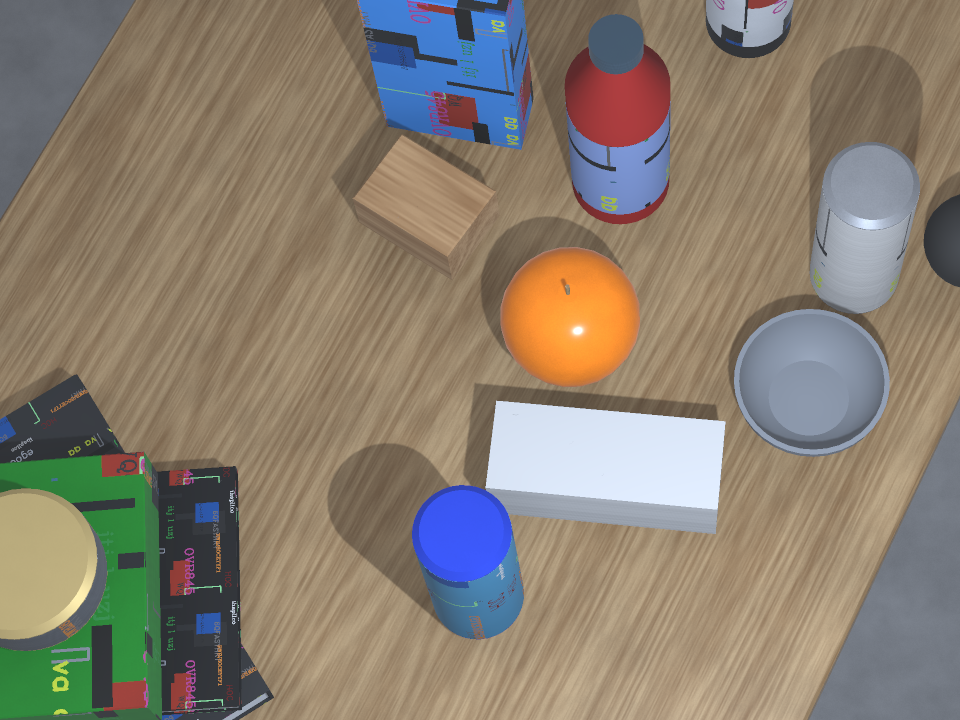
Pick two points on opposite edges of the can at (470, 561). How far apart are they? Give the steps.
Actual size ≈ 5.1 cm
Opposite edges: (424, 577), (515, 546)
Size in the image = sqrt((515 - 424)^2 + (577 - 546)^2) = 96 px
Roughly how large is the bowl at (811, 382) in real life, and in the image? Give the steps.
Actual size ≈ 8.7 cm
Opposite edges: (758, 329), (864, 435)
Size in the image = sqrt((864 - 758)^2 + (435 - 329)^2) = 150 px
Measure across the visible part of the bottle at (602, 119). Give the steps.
Actual size ≈ 5.8 cm
Opposite edges: (567, 119), (669, 119)
Size in the image = 669 - 567 = 102 px
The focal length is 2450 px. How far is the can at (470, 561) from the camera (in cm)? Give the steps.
Distance = focal length * actual size / size in the image = 2450 * 5.1 / 96 = 130.2 cm
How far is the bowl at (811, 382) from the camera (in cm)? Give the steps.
Distance = focal length * actual size / size in the image = 2450 * 8.7 / 150 = 142.1 cm
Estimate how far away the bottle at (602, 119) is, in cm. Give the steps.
Distance = focal length * actual size / size in the image = 2450 * 5.8 / 102 = 139.3 cm
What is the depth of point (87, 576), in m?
1.327
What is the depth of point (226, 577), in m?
1.402
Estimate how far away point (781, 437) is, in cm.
142.9
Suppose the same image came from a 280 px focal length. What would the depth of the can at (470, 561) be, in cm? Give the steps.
Distance = focal length * actual size / size in the image = 280 * 5.1 / 96 = 14.9 cm
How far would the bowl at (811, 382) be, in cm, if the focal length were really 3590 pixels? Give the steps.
Distance = focal length * actual size / size in the image = 3590 * 8.7 / 150 = 208.2 cm
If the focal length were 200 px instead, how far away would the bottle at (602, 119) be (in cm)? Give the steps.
Distance = focal length * actual size / size in the image = 200 * 5.8 / 102 = 11.4 cm
